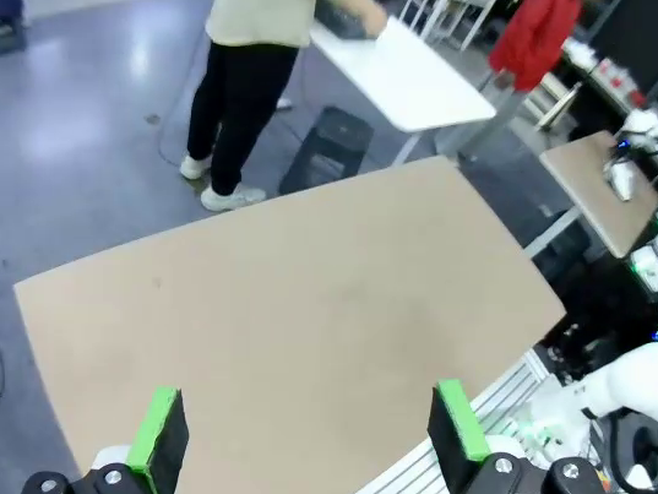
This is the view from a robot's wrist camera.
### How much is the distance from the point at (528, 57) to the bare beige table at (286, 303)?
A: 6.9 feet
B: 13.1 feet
A

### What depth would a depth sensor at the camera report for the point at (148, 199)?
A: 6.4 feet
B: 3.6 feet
A

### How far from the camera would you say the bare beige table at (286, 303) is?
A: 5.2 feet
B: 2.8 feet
B

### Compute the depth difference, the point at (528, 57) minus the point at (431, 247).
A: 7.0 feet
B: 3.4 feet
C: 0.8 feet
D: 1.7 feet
B

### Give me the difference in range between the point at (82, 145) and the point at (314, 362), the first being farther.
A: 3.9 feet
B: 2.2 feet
A

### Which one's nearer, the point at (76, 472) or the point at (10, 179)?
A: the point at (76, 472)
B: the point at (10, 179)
A

